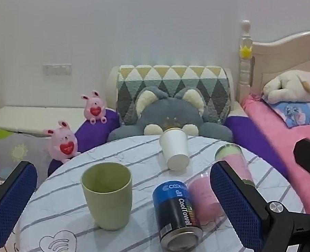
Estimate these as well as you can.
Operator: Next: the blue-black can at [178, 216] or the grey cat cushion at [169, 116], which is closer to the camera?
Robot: blue-black can
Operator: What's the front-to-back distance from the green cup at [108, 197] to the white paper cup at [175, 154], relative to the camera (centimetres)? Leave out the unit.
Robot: 18.6
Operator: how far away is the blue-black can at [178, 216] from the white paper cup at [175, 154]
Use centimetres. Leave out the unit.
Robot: 18.9
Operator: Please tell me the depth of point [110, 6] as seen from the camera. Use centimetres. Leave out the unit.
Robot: 115.3
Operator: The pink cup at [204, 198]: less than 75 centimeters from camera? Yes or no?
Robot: yes
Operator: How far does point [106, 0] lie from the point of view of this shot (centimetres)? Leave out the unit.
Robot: 113.5
